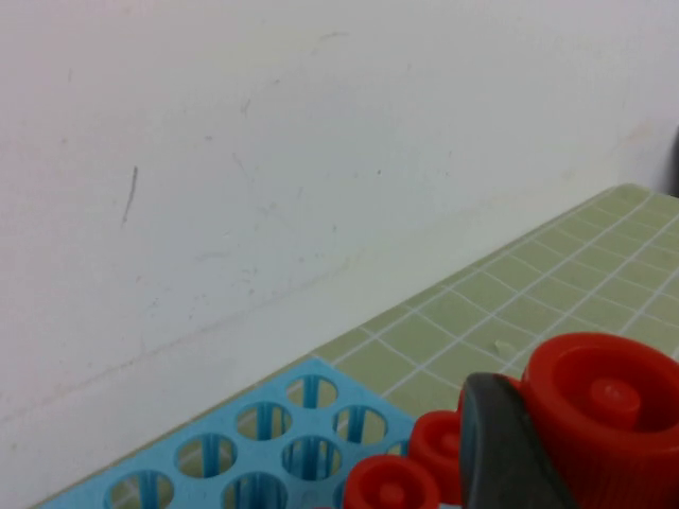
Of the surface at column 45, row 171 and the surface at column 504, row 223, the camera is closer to the surface at column 45, row 171.
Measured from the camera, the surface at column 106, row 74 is 26.7 cm away.
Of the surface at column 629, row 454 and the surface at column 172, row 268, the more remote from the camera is the surface at column 172, row 268.
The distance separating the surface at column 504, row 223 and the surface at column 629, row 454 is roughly 49.7 cm.
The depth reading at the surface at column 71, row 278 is 28.7 cm.
